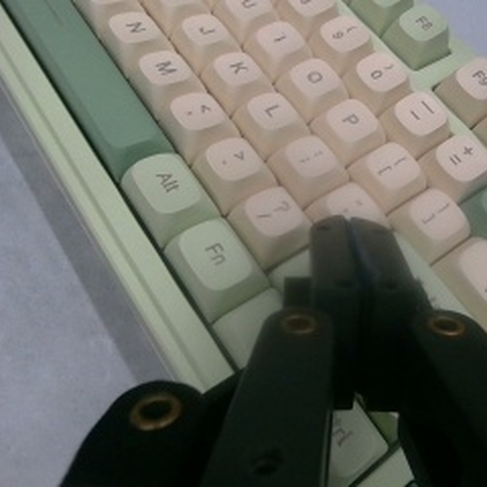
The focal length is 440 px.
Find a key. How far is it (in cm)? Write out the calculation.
Position in the image: (327, 153)
Edges: (289, 142), (324, 192)
Apparent size = √((324 − 289)² + (192 − 142)²) = 61 px
Actual size ≈ 1.7 cm
Depth = focal length × actual size ÷ apparent size = 440 × 1.7 ÷ 61 = 12.3 cm
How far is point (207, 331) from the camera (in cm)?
10.5
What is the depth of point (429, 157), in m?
0.130
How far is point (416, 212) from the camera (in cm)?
12.1
